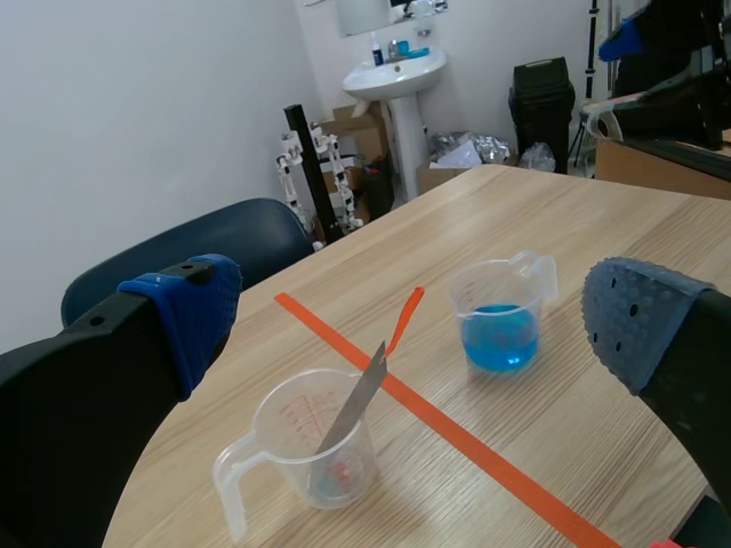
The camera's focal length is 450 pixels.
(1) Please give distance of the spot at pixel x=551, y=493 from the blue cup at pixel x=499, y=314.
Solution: About 0.15 metres
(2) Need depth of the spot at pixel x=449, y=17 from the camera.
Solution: About 2.24 metres
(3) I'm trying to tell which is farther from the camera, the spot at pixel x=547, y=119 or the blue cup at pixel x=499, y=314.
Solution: The spot at pixel x=547, y=119
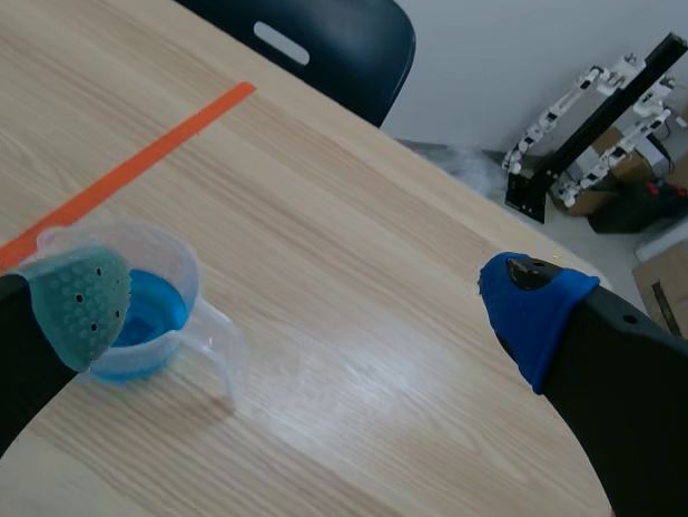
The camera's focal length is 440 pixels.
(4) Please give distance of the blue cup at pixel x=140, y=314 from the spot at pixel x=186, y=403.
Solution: About 0.07 metres
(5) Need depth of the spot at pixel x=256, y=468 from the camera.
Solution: About 0.31 metres
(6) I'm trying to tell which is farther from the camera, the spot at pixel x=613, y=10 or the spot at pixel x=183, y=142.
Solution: The spot at pixel x=613, y=10
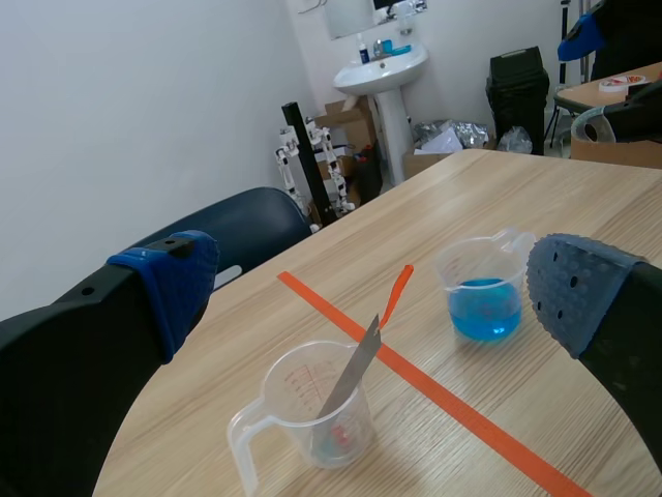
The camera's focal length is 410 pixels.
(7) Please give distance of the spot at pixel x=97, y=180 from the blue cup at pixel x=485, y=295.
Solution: About 1.42 metres
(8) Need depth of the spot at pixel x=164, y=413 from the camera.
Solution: About 0.49 metres
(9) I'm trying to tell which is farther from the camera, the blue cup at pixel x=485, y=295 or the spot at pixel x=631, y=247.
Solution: The spot at pixel x=631, y=247
